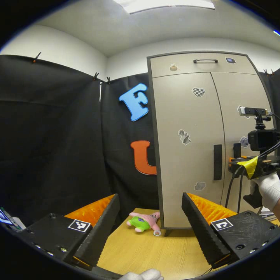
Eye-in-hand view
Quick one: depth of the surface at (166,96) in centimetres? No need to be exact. 46 cm
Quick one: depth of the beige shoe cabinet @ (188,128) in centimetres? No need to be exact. 44 cm
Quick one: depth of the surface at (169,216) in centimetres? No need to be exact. 47 cm
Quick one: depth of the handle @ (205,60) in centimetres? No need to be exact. 40 cm
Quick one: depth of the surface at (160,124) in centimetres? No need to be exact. 47 cm
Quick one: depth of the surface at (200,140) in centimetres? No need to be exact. 42 cm
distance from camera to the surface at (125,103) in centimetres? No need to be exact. 111 cm
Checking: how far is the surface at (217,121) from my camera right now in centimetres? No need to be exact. 40 cm
